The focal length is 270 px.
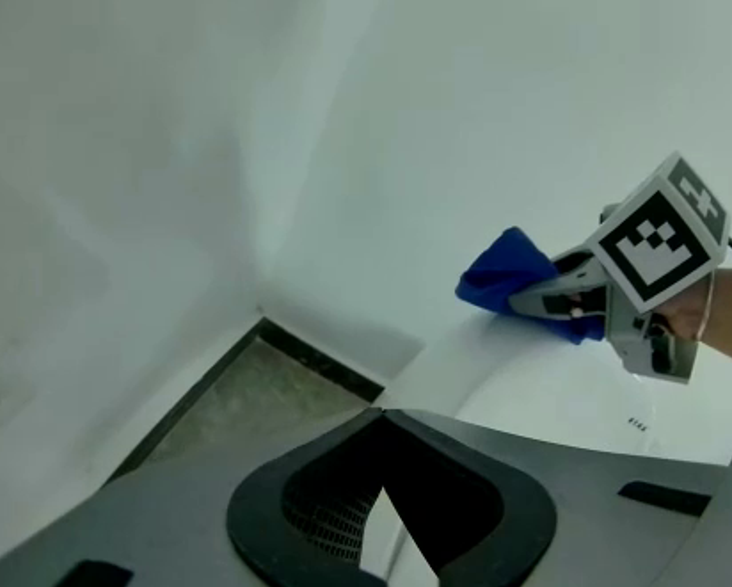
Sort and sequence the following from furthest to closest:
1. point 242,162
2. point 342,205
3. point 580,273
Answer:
point 342,205 → point 242,162 → point 580,273

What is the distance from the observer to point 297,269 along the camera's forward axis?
666 mm

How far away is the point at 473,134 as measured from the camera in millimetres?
438

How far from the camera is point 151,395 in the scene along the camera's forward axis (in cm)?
38.6

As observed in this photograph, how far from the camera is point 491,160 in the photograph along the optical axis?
1.484 feet

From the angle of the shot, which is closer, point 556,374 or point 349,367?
point 556,374

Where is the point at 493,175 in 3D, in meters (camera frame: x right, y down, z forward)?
(0.249, -0.231, 0.464)

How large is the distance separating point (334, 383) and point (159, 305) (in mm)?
580

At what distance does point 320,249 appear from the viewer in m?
0.62

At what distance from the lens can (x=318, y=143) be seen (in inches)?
19.97

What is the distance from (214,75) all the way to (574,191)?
0.62 meters

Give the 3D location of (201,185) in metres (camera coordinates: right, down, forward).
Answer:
(-0.209, -0.134, 0.295)

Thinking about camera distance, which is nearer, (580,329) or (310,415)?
(580,329)

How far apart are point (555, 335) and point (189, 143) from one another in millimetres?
445

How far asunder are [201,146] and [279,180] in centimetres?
22.4

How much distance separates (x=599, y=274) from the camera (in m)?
0.17

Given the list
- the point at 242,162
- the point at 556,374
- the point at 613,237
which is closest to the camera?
the point at 613,237

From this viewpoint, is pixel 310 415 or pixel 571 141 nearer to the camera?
pixel 571 141

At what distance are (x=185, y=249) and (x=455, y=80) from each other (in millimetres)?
542

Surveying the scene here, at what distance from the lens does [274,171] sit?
1.435 feet

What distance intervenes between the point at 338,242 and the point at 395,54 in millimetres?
413

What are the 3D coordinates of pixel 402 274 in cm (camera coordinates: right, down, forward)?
(8.3, -4.3, 60.5)

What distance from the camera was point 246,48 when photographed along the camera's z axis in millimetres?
219
